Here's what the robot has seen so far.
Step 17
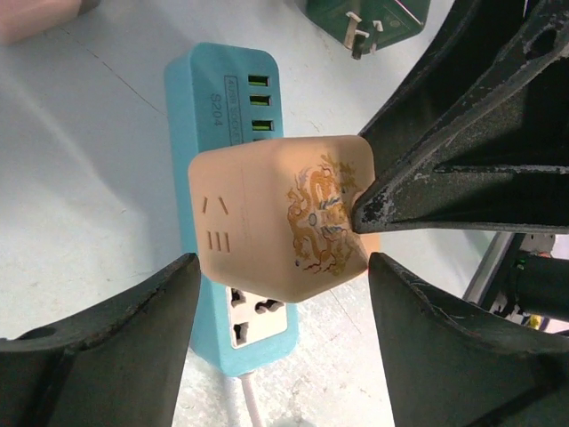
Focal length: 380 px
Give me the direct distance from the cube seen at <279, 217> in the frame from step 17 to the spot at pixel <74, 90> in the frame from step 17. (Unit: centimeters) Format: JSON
{"answer_cm": 11.6}

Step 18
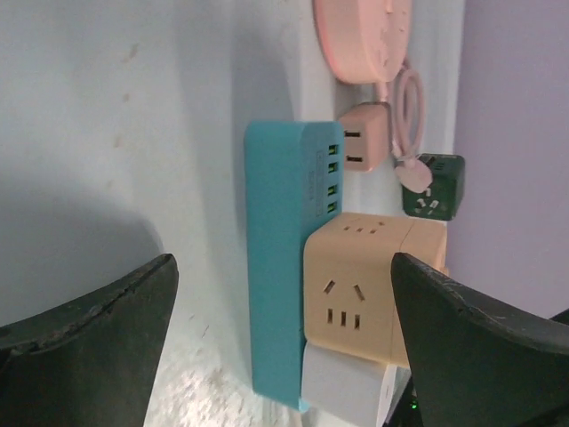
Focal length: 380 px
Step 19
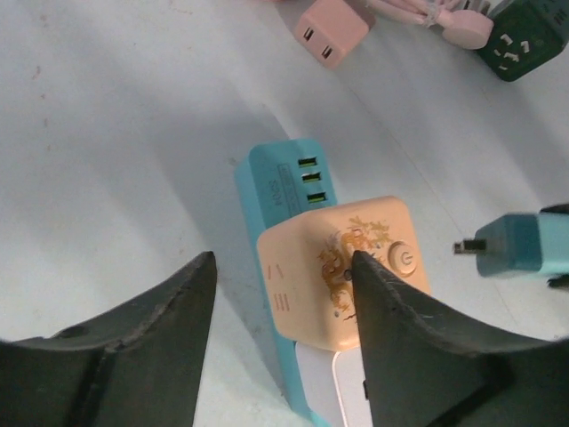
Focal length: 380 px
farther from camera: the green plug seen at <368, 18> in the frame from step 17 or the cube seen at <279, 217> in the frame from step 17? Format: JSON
{"answer": "green plug"}

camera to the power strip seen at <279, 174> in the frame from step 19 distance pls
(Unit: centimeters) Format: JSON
{"answer_cm": 21.7}

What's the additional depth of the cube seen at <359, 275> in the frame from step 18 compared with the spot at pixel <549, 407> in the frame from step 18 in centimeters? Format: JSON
{"answer_cm": 10.7}

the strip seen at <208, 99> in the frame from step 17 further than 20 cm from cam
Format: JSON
{"answer": false}

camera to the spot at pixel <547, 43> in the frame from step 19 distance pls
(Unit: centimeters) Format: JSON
{"answer_cm": 30.0}

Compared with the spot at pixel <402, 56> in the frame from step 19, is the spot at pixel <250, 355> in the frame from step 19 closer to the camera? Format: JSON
{"answer": true}

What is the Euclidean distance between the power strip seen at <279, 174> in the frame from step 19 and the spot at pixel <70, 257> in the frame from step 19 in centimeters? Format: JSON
{"answer_cm": 11.9}

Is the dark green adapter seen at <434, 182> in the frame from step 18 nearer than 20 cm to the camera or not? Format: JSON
{"answer": false}

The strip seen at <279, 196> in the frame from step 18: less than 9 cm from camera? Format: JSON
{"answer": false}

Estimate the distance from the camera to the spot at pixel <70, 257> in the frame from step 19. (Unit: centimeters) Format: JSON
{"answer_cm": 20.0}

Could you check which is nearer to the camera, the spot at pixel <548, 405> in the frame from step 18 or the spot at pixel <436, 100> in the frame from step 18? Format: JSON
{"answer": "spot at pixel <548, 405> in the frame from step 18"}

